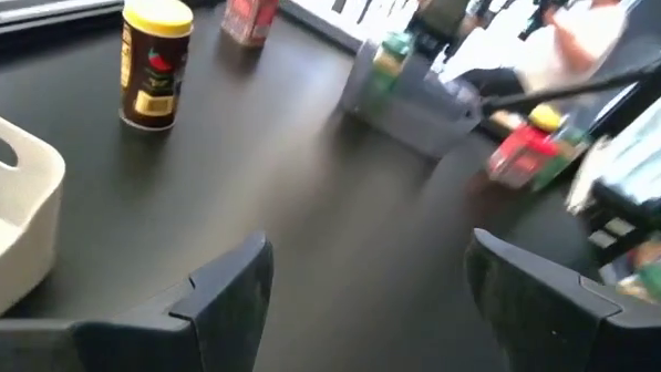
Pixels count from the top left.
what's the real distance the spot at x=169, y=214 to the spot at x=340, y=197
about 7.9 in
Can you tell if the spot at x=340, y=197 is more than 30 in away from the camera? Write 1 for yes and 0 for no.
0
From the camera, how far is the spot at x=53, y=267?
about 10.1 in
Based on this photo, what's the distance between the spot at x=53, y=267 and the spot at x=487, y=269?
about 11.5 in
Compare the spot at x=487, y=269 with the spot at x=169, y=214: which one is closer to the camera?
the spot at x=487, y=269
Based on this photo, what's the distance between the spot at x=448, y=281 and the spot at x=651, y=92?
about 23.4 in
